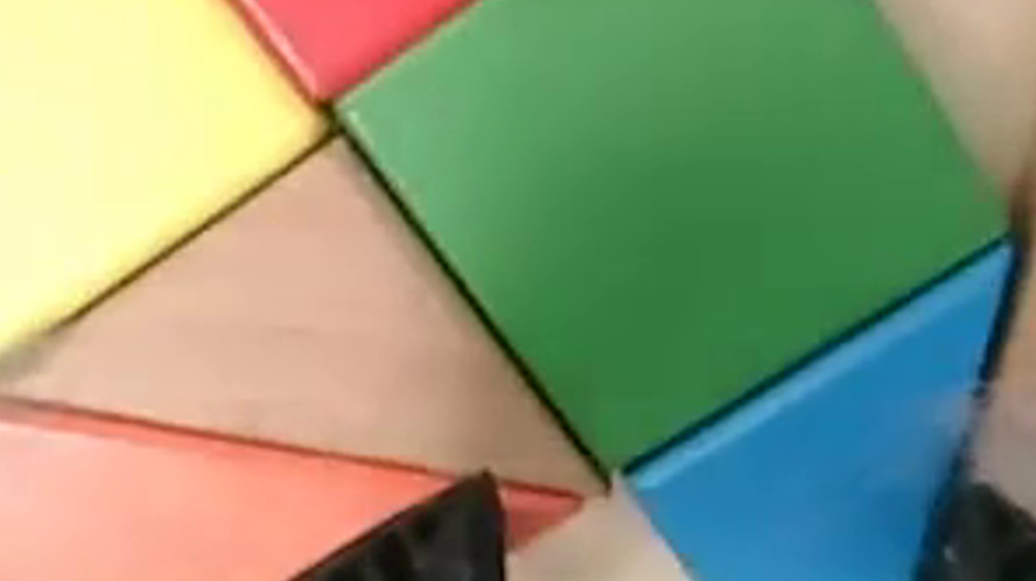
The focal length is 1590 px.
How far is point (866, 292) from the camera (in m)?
0.123
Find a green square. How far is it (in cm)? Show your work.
Position in the image: (677, 155)
Edges: (476, 296), (880, 19)
Apparent span = √((880 - 476)² + (296 - 19)²) = 490 px
Real span ≈ 3.7 cm
Depth = focal length × real span / apparent span = 1590 × 3.7 / 490 = 12.0 cm
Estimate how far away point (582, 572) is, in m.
0.137
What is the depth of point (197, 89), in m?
0.124
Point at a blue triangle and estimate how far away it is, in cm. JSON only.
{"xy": [792, 505], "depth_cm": 13.0}
